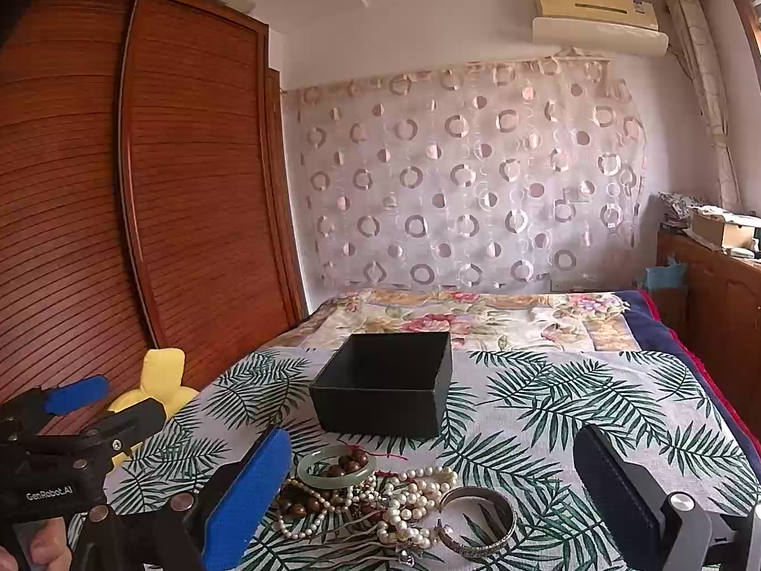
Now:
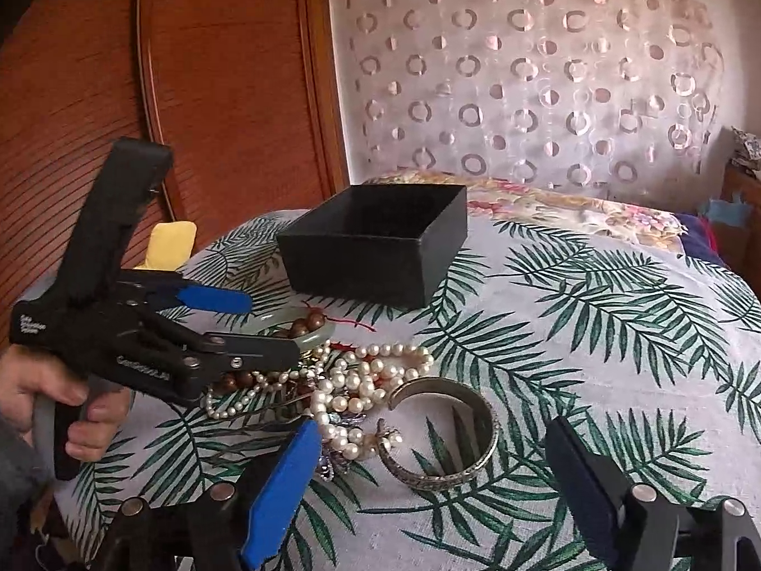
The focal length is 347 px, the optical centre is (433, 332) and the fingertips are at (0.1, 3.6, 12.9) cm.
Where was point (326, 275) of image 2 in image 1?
[356, 420]
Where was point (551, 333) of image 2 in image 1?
[533, 441]
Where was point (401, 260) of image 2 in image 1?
[418, 406]
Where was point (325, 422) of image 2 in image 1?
[405, 527]
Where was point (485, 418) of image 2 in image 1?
[503, 507]
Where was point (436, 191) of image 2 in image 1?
[425, 340]
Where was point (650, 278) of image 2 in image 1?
[599, 380]
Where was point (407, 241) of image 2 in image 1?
[424, 392]
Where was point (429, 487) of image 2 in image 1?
[480, 555]
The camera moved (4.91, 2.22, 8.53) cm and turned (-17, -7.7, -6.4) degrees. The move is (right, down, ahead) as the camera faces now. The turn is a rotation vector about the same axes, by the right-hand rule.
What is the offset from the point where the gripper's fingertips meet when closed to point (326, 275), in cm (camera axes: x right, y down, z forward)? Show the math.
Same point in image 1: (356, 420)
Lens distortion: small
Corrected for the turn = (356, 420) rotated by (17, 7.7, 6.4) degrees = (402, 308)
Disparity in x = 402 - 326 = 76 px
Pixels from centre = 402 - 433 = -31 px
Depth = (focal length * move right - pixels from centre * move ahead) / disparity = (347 * 4.91 - (-31) * 8.53) / 76 = (1703.77 - (-264.43)) / 76 = 1968.2 / 76 = 25.9 cm
Right of the camera: about -8.3 cm
Down from the camera: about -4.4 cm
From the fingertips = (right, down, depth) - fingertips = (-8.3, -4.4, 25.9) - (0.1, 3.6, 12.9) = (-8.4, -8.0, 13.0) cm
Is that point where the fingertips would close? no
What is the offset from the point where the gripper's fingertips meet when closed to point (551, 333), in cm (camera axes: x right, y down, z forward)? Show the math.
Same point in image 1: (533, 441)
Lens distortion: too large to triangulate
Estimated depth: about 22.4 cm
Right of the camera: about 7.9 cm
Down from the camera: about 0.1 cm
From the fingertips = (right, down, depth) - fingertips = (7.9, 0.1, 22.4) - (0.1, 3.6, 12.9) = (7.8, -3.5, 9.5) cm
Is that point where the fingertips would close? no
